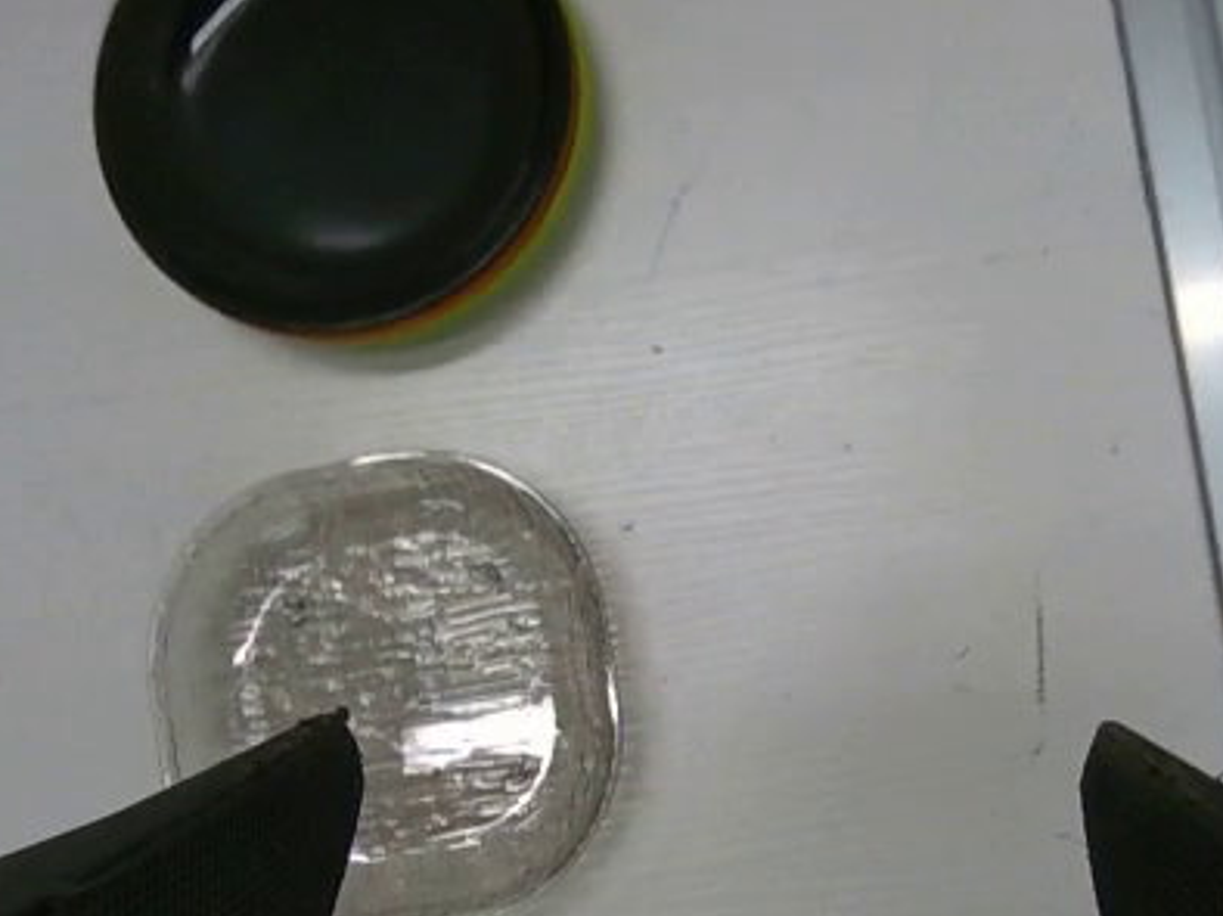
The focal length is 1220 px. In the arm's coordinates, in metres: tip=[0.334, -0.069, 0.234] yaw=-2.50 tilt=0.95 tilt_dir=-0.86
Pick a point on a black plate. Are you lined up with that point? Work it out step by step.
Black plate: at (336, 110)
Where the gripper would land, going straight down: (822, 707)
Gap right in the image ≈ -0.152 m
Gap up in the image ≈ 0.186 m
Image right, in the arm's axes = (cos(yaw), sin(yaw)) = (cos(-2.50), sin(-2.50)) = (-0.801, -0.598)
Image up, in the arm's axes = (-sin(yaw), cos(yaw)) = (0.598, -0.801)
Move = gap right · image right + gap up · image up = -0.152 · (-0.801, -0.598) + 0.186 · (0.598, -0.801) = (0.233, -0.058) m
Target = tip + move = (0.334, -0.069) + (0.233, -0.058) = (0.567, -0.127) m
Length of the move = √(0.233² + (-0.058)²) = 0.240 m
Lined up (within 0.02 m)? 0.240 ≥ 0.02, so no
